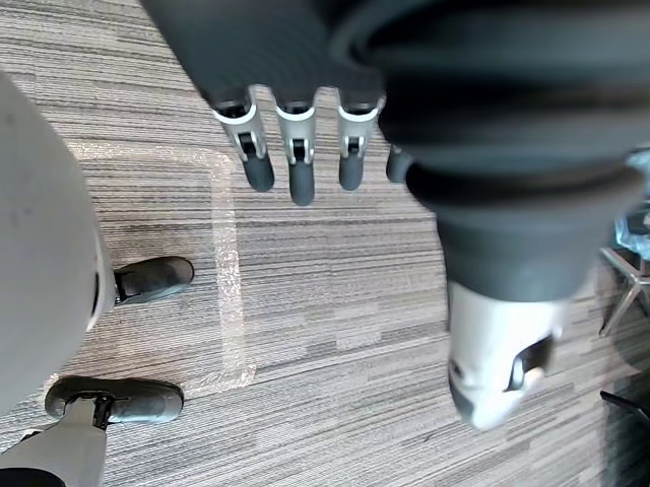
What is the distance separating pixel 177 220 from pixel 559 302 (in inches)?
22.74

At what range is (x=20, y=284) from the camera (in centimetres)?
12.0

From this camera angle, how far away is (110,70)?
50.3cm

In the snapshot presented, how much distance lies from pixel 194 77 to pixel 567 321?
120.9 cm

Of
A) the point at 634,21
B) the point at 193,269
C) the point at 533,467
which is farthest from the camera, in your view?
the point at 533,467

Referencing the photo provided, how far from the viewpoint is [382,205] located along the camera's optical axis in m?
0.71

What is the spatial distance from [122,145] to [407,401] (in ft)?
2.52

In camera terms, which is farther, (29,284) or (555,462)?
(555,462)

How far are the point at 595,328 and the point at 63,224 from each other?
53.61 inches

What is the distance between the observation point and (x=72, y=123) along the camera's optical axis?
48.1 cm

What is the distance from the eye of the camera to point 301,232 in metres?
0.63

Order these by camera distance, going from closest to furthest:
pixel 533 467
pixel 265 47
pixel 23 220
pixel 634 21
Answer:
1. pixel 634 21
2. pixel 265 47
3. pixel 23 220
4. pixel 533 467

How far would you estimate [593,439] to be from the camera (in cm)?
100.9

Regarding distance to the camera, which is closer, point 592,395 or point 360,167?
point 360,167

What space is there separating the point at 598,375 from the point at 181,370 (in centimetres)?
126.9

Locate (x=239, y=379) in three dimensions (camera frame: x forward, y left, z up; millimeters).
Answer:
(572, 181, -240)

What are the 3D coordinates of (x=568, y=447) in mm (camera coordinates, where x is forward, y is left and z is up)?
(952, -717, -611)

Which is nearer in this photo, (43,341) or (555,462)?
(43,341)

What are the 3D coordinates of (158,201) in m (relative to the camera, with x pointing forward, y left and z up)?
(0.527, 0.304, 0.085)

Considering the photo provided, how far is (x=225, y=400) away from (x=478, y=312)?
60.6 cm

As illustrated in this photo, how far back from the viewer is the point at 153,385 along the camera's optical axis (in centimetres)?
51.1

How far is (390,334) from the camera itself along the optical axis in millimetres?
706

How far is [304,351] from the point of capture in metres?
0.62
